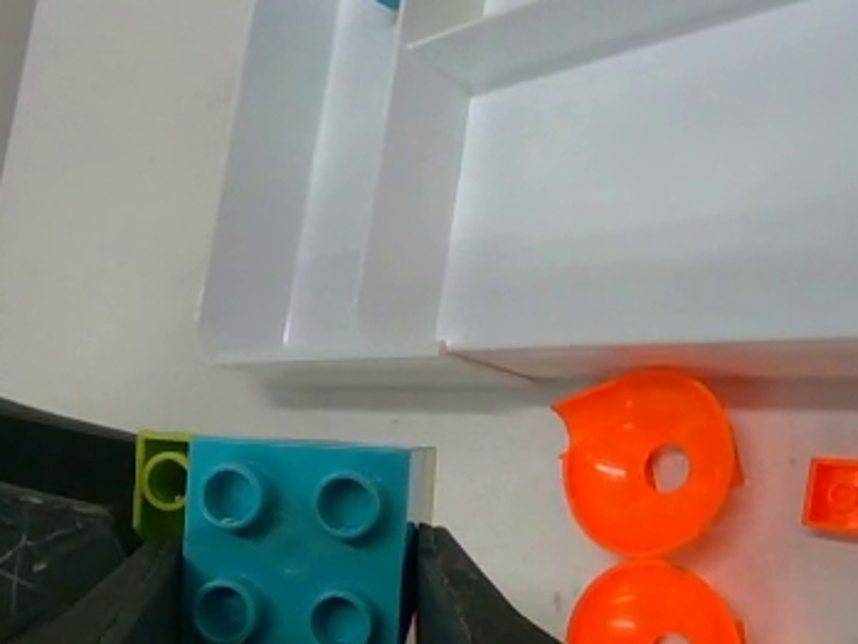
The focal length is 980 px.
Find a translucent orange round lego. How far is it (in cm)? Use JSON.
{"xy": [642, 425], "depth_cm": 24.7}
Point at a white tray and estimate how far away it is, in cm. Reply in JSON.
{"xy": [795, 129], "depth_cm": 24.0}
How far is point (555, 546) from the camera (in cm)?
27.8
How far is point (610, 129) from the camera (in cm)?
28.4
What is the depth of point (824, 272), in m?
0.23
